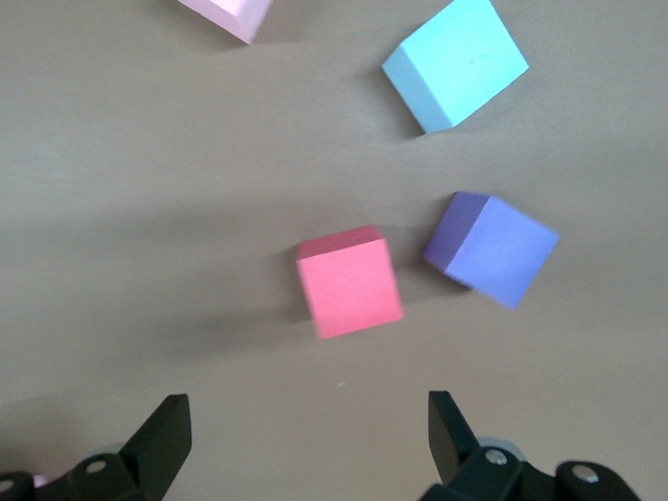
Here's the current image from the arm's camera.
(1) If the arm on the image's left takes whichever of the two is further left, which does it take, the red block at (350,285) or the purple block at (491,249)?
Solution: the red block
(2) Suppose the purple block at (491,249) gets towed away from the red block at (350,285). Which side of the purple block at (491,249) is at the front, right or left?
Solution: right
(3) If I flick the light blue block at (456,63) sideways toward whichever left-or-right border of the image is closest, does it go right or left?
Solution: right
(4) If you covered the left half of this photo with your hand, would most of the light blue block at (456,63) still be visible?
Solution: yes
